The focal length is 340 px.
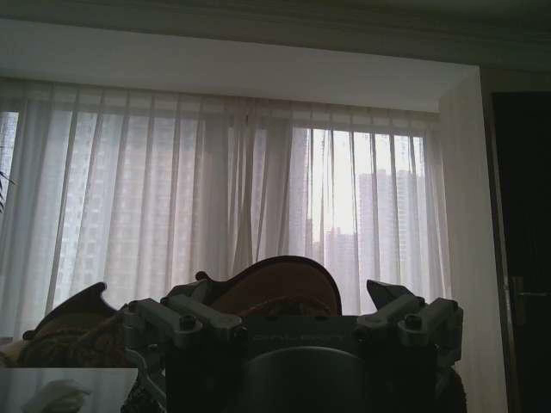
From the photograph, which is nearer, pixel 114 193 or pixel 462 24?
pixel 462 24

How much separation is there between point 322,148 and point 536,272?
164.2 centimetres

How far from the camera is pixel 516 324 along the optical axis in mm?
1621

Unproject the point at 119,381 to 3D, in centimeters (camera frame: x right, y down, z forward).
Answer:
(-27.1, 30.7, 59.2)

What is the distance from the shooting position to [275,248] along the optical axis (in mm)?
2579

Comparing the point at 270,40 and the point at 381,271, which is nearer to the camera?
the point at 270,40

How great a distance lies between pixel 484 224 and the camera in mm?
1875

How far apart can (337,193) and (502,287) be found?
4.279 feet

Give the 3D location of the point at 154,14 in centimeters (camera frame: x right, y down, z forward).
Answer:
(-63.6, -105.8, 180.5)

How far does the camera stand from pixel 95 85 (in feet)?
8.478

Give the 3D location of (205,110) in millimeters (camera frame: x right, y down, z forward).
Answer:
(-530, -786, 2675)

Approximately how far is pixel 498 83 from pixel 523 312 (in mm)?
1297

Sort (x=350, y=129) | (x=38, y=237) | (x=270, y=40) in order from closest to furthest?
(x=270, y=40), (x=38, y=237), (x=350, y=129)

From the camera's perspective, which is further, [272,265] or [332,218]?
[332,218]

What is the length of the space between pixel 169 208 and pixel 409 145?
202.7cm

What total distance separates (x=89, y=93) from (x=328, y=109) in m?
1.902

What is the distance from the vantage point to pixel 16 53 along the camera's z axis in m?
2.060

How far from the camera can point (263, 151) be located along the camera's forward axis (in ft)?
8.853

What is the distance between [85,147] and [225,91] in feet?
3.744

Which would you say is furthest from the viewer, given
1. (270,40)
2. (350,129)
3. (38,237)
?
(350,129)

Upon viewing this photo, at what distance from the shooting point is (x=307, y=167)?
8.913 feet

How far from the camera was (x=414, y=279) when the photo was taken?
2637 millimetres

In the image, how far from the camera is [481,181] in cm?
190.2
